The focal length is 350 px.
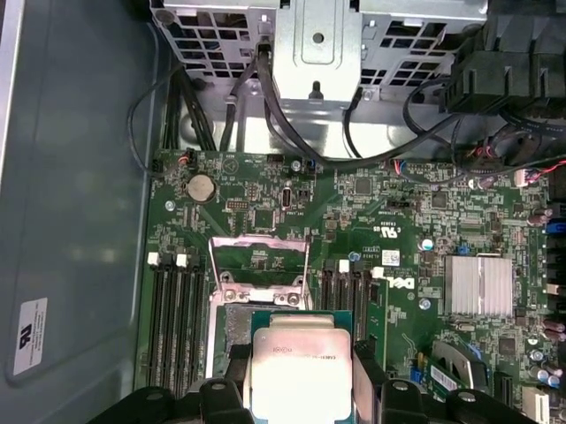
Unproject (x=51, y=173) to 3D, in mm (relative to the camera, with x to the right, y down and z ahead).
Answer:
(-101, -19, 153)

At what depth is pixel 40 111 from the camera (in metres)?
0.14

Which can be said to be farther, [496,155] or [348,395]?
[496,155]

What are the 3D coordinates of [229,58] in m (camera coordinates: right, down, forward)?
(-0.037, -0.114, 0.254)

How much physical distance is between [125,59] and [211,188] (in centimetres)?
10.1

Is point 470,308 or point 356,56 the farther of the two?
point 470,308

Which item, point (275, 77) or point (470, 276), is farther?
point (470, 276)

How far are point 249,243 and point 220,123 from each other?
105 millimetres

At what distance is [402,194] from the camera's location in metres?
0.27

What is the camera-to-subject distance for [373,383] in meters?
0.11

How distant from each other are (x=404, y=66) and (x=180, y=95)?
0.18 metres

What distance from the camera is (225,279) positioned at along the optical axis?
261 millimetres

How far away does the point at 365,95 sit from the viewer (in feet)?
0.94

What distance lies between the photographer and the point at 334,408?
14.7cm

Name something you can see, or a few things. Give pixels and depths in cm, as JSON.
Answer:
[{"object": "silver heatsink", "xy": [479, 284], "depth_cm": 24.8}, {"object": "cpu cover", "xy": [261, 286], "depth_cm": 25.8}]

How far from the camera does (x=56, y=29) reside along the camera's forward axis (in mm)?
149

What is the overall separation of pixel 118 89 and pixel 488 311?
28.9 centimetres

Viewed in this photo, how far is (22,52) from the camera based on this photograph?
0.416 feet
